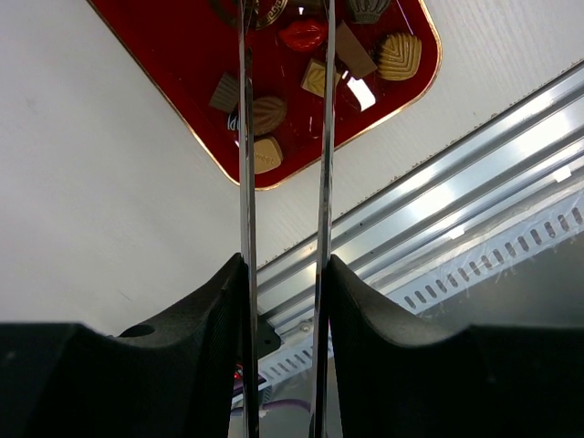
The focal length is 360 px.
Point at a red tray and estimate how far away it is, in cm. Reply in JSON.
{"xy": [177, 38], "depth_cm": 23.8}
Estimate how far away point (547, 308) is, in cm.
33.2
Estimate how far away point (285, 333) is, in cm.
36.2
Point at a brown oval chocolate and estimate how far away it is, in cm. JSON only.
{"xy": [270, 109], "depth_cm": 24.1}
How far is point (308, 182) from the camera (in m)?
0.285
